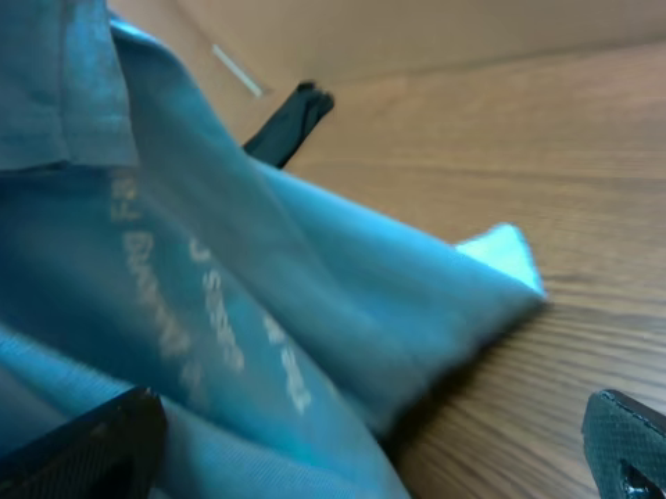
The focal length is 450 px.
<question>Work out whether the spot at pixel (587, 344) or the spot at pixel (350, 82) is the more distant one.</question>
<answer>the spot at pixel (350, 82)</answer>
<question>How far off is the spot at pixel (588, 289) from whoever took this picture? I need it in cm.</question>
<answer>31.1 centimetres</answer>
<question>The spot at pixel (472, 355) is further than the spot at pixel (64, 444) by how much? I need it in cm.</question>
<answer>26.8 centimetres</answer>
